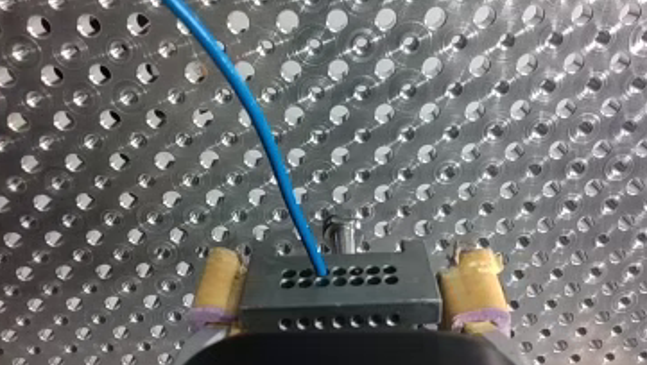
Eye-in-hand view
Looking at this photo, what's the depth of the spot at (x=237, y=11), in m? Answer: about 0.219 meters
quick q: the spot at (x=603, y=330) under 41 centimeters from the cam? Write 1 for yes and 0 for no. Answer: 1
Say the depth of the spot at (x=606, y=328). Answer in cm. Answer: about 29.1 centimeters
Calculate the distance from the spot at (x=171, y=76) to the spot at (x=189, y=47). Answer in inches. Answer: about 0.6 inches
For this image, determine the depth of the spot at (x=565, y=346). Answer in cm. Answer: about 29.8 centimeters
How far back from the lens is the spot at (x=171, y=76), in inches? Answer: about 9.1 inches
